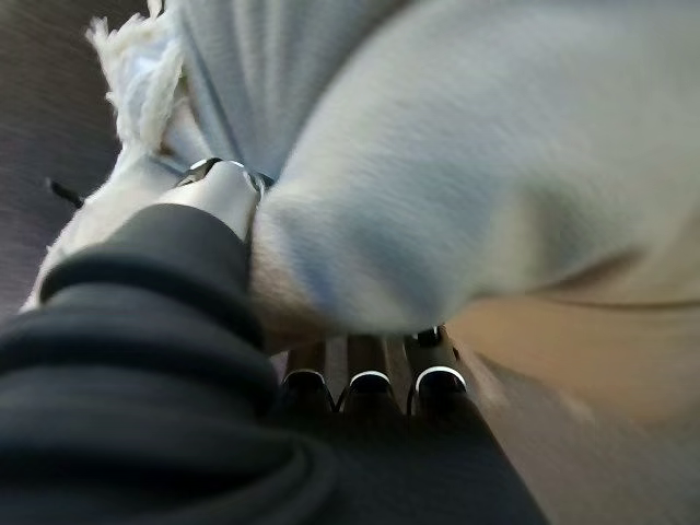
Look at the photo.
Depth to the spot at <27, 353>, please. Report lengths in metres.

about 0.041 metres

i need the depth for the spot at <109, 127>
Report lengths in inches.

about 25.3 inches

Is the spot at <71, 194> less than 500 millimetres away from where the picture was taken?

no

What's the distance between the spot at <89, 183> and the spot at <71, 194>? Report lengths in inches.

about 1.4 inches

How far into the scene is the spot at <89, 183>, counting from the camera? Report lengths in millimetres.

about 670 millimetres

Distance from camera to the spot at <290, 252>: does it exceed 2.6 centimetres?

yes

